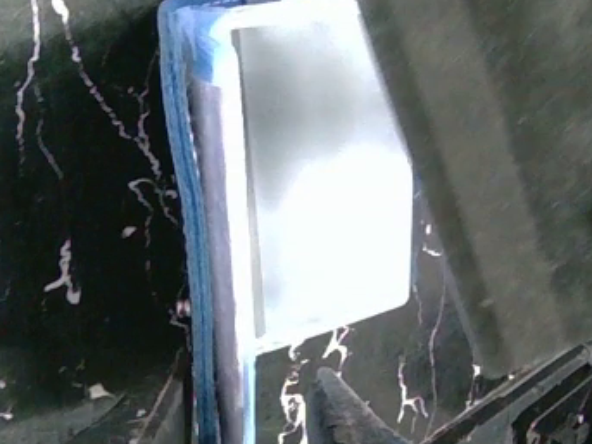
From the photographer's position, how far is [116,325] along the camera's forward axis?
188mm

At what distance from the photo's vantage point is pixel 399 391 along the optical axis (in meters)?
0.303

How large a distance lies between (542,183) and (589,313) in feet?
0.095

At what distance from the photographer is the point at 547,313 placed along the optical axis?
0.496 feet

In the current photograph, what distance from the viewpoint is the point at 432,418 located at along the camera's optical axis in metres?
0.330

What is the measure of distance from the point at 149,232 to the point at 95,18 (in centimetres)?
5.3

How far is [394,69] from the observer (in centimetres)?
13.7

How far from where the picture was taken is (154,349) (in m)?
0.200

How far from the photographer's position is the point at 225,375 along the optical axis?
0.453 ft

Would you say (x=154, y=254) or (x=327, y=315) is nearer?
(x=154, y=254)

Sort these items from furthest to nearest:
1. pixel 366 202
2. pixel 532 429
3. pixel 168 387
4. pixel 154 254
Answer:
pixel 532 429 > pixel 366 202 > pixel 154 254 > pixel 168 387

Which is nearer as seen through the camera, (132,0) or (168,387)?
(168,387)

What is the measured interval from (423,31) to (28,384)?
0.388ft

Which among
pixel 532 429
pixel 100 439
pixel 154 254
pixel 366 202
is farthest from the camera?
pixel 532 429

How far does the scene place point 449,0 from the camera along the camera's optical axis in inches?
5.31

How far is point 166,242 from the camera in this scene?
0.194m

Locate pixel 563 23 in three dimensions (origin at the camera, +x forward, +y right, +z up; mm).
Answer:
(138, 47, 35)

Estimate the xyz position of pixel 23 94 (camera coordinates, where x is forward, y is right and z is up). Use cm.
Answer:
(15.7, -5.7, 2.7)

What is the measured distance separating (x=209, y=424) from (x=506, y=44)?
8.8cm

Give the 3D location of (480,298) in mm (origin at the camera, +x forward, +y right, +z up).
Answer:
(150, 37, -15)

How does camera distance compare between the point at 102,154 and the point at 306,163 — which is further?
the point at 306,163

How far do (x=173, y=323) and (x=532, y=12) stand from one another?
0.390 feet
